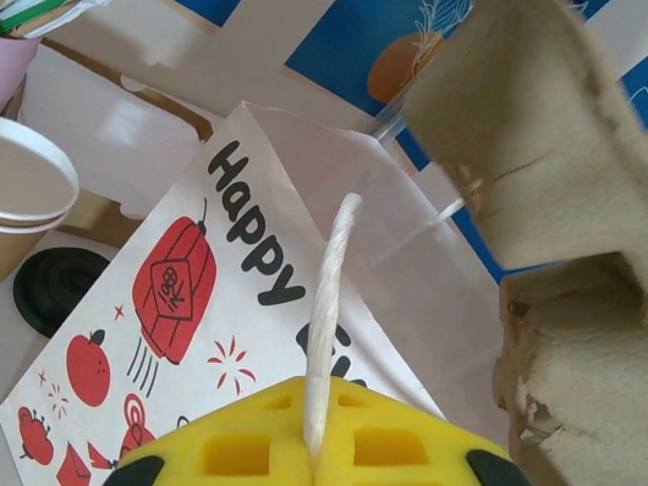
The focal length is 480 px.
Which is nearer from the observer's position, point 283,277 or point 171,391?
point 283,277

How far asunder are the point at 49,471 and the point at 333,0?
675 mm

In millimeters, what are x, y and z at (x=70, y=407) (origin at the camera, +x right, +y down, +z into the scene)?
(-133, 86, 249)

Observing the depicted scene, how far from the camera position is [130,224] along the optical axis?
1.401 ft

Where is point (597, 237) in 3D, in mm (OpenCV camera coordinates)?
(60, -1, 107)

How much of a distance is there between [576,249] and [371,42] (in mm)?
757

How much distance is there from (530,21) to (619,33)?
77.6 cm

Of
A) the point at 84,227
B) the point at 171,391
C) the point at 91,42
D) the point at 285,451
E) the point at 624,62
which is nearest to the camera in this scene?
the point at 285,451

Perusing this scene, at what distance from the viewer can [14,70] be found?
30.4 cm

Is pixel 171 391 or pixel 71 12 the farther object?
pixel 71 12

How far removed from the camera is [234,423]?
75mm

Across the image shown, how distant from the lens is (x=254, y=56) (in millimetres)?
720

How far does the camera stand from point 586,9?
0.750 meters

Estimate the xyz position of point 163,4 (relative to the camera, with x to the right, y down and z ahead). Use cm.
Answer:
(-20.9, -31.0, 60.2)

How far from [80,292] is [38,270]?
0.034m

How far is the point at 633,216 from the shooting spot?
102 millimetres

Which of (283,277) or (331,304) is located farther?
(283,277)

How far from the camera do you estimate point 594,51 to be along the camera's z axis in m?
0.098

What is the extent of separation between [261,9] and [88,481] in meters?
0.618

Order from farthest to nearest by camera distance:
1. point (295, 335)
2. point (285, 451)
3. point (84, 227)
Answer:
1. point (84, 227)
2. point (295, 335)
3. point (285, 451)

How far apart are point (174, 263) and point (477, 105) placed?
0.143 m

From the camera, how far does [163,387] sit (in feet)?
0.682

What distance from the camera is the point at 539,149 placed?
0.108m
